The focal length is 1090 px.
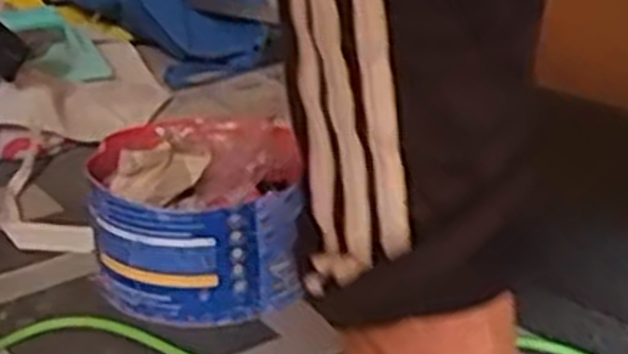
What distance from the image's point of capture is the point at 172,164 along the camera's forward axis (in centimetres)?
81.1

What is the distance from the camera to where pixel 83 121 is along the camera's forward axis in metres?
1.13

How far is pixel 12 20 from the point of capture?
47.02 inches

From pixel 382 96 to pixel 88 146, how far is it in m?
0.85

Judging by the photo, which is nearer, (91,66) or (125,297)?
(125,297)

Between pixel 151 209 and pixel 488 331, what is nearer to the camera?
pixel 488 331

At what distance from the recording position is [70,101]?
1.14m

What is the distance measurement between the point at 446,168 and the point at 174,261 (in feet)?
1.58

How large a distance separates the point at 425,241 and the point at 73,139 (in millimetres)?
837

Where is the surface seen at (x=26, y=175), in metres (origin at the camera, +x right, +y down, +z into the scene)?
(-0.283, -0.002, 1.052)

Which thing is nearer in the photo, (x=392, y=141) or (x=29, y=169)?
(x=392, y=141)

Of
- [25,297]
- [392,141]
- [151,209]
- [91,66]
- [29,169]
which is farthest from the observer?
[91,66]

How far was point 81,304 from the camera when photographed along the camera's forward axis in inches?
33.08

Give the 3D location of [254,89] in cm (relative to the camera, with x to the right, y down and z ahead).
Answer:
(-7.0, -10.2, 127.5)

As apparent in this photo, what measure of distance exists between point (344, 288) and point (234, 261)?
45.6 centimetres

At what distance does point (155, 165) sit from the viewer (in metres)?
0.81

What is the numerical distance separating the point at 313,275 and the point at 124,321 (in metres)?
0.49

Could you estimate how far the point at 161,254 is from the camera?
2.584ft

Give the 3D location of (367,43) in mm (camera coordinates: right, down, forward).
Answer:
(15, -38, 310)

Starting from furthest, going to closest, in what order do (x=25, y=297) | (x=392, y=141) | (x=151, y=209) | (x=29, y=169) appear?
(x=29, y=169), (x=25, y=297), (x=151, y=209), (x=392, y=141)

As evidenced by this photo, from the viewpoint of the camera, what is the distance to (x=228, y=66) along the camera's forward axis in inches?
52.56

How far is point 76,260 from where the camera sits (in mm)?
915

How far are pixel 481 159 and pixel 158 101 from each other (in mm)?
916
